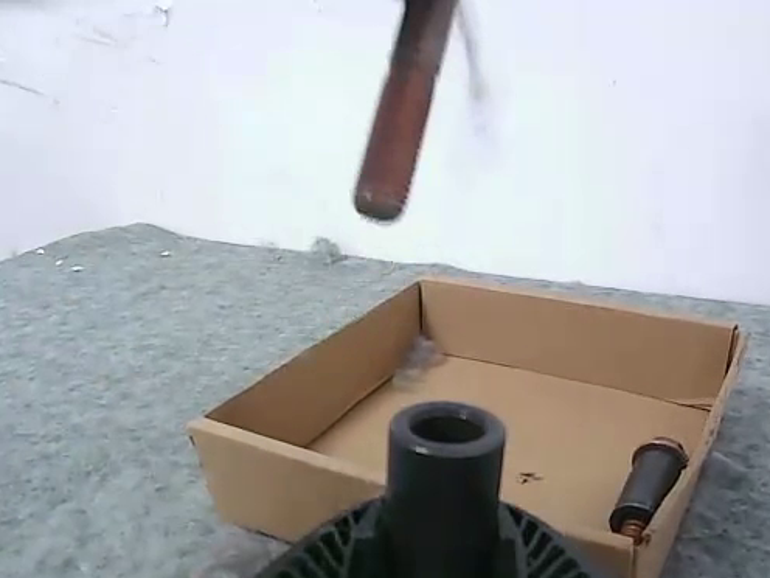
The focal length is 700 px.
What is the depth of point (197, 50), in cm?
51.8
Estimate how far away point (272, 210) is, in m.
0.552
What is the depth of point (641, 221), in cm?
42.0
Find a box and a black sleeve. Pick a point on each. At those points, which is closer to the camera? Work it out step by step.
Box: pixel (272, 466), depth ≈ 21.3 cm
Black sleeve: pixel (444, 466), depth ≈ 10.4 cm
Depths: 10.4 < 21.3
Closer: black sleeve
